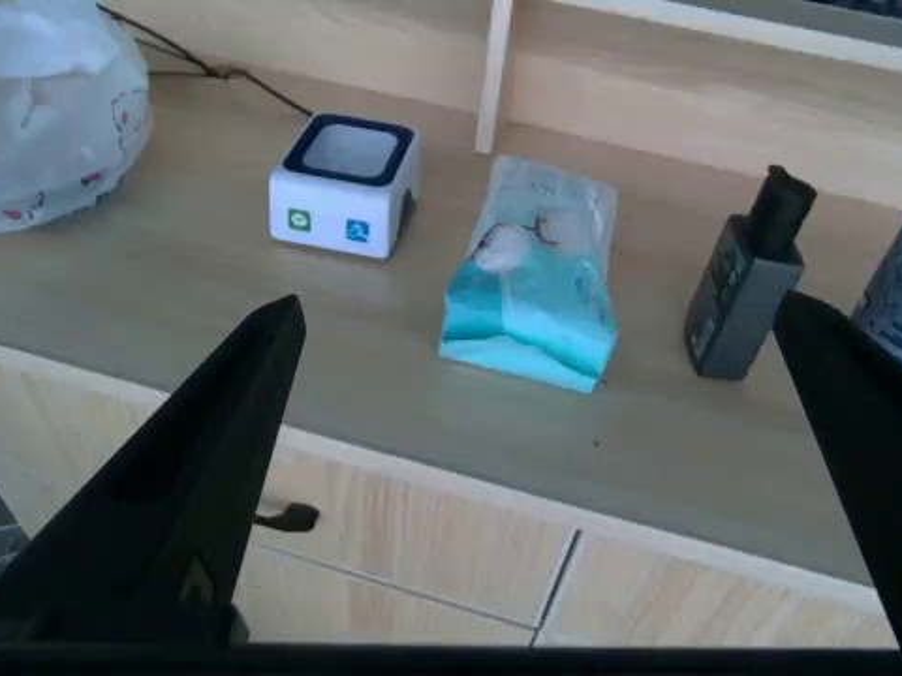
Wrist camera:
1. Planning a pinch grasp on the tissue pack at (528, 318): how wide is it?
~9.2 centimeters
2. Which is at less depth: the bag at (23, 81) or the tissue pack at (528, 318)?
the tissue pack
